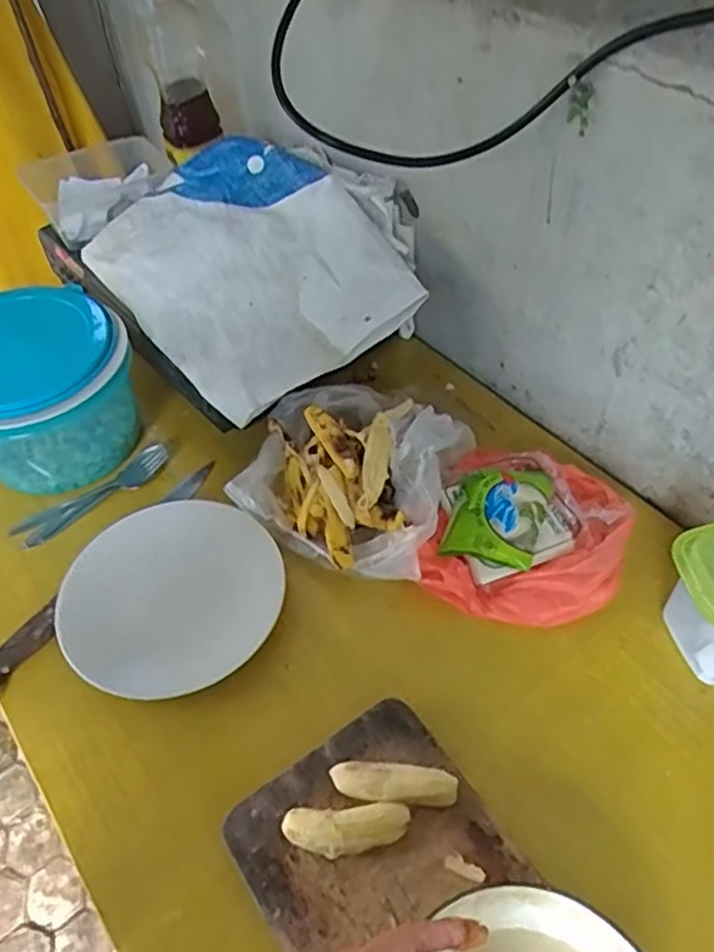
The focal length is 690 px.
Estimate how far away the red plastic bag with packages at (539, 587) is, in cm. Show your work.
Edge pixels: (418, 552), (626, 552)
Real size ≈ 19.5 cm
Apparent size = 626 - 418 = 208 px
Distance from the camera = focal length × real size / apparent size = 690 × 19.5 / 208 = 64.7 cm
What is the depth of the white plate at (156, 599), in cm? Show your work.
Edge pixels: (56, 599), (285, 599)
Real size ≈ 20.8 cm
Apparent size = 285 - 56 = 229 px
Distance from the camera = focal length × real size / apparent size = 690 × 20.8 / 229 = 62.7 cm
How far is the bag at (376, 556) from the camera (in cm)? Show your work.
Edge pixels: (224, 488), (420, 570)
Real size ≈ 21.0 cm
Apparent size = √((420 - 224)² + (570 - 488)²) = 212 px
Distance from the camera = focal length × real size / apparent size = 690 × 21.0 / 212 = 68.3 cm
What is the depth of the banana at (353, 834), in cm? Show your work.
Edge pixels: (280, 828), (411, 819)
Real size ≈ 9.3 cm
Apparent size = √((411 - 280)² + (828 - 819)²) = 131 px
Distance from the camera = focal length × real size / apparent size = 690 × 9.3 / 131 = 49.0 cm
